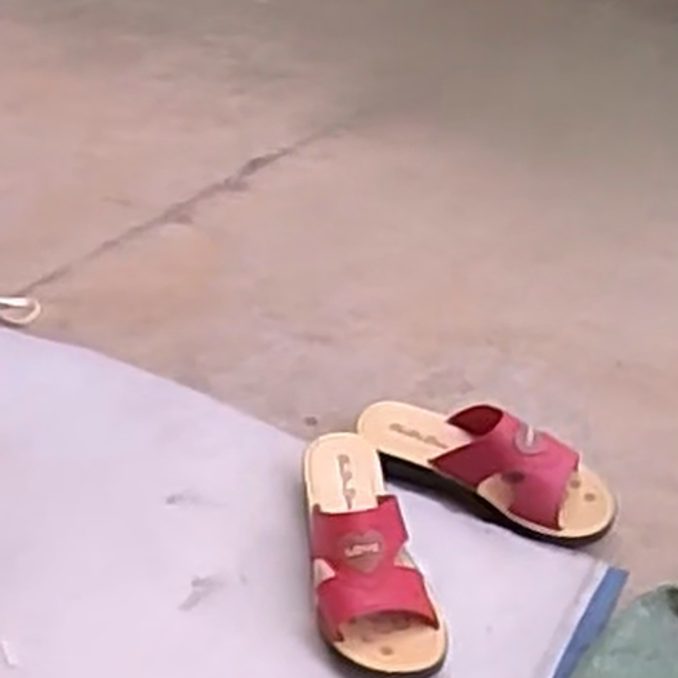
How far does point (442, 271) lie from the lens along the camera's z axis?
123.7cm

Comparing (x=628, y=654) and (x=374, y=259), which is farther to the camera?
(x=374, y=259)

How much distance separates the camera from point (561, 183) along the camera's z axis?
53.98 inches

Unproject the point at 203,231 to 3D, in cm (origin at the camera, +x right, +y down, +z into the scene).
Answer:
(-15.4, -12.4, 132.3)

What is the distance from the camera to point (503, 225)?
1291mm

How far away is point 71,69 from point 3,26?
0.685ft

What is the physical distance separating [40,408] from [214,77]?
0.689 metres

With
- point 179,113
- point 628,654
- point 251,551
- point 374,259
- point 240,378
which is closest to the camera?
point 628,654

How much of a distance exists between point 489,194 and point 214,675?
0.673 meters

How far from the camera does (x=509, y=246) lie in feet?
4.153

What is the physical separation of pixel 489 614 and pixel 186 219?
621 mm

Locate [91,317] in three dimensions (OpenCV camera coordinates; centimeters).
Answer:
(-25.4, -2.3, 120.4)

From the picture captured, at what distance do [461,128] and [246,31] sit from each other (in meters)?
0.455

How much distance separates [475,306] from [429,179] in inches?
9.54

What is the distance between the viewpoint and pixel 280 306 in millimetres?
1206

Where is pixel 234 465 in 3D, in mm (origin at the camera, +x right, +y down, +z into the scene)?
(-91, 109, 1031)

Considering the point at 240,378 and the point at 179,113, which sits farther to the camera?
the point at 179,113

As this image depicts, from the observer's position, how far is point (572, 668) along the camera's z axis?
86.7 centimetres

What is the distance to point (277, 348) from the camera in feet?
3.794

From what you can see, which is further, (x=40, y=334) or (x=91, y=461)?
(x=40, y=334)

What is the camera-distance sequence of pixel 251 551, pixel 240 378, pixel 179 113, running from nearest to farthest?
1. pixel 251 551
2. pixel 240 378
3. pixel 179 113

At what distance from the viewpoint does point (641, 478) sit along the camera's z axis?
102.7 centimetres

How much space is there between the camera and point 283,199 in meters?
1.371
